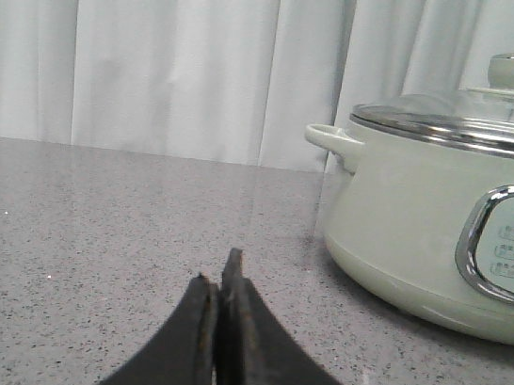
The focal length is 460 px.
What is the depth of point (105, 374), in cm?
24.9
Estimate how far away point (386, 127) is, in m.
0.33
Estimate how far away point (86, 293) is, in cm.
32.6
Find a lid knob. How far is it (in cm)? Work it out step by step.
Pixel: (508, 66)
Opposite edges: (506, 54), (506, 88)
Apparent span = 88 - 54 = 34 px
Actual span ~ 2.6 cm
Depth = focal length * actual span / apparent span = 460 * 2.6 / 34 = 35.2 cm
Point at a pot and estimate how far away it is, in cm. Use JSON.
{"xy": [425, 223], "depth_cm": 30.2}
